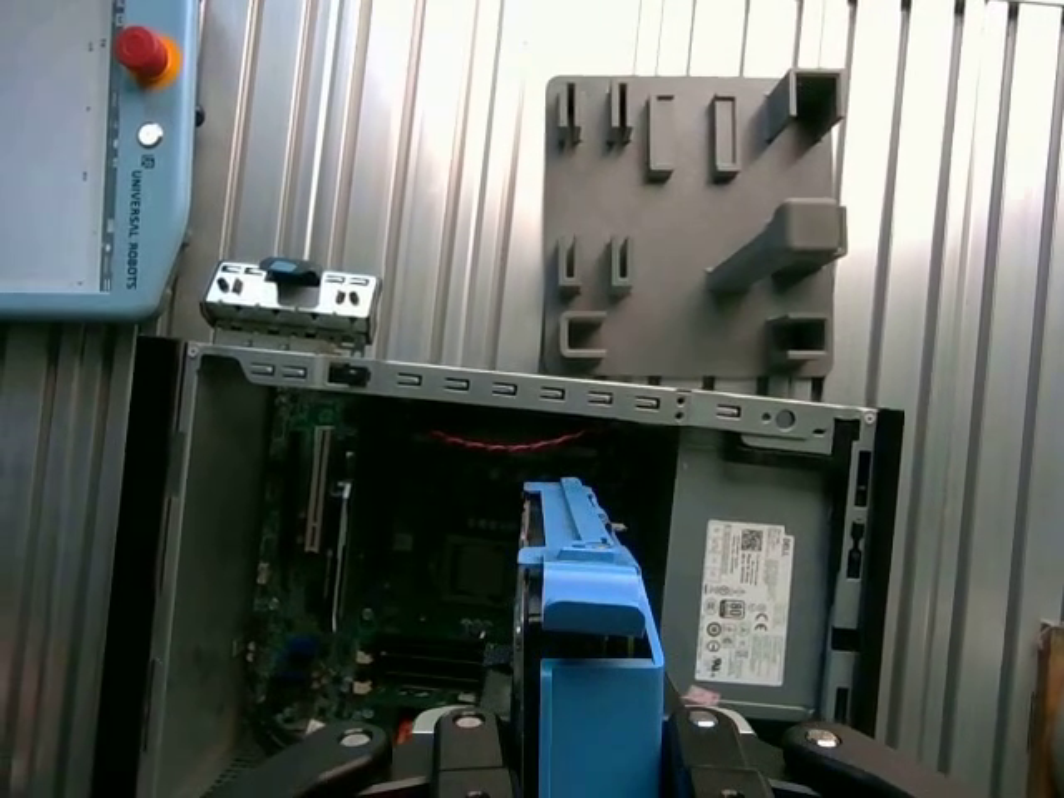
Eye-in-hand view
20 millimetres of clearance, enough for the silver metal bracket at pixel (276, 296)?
no
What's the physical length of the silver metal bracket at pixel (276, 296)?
about 91 millimetres
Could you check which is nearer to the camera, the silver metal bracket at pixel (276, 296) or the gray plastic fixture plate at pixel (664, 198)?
the silver metal bracket
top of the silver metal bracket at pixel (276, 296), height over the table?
about 141 millimetres
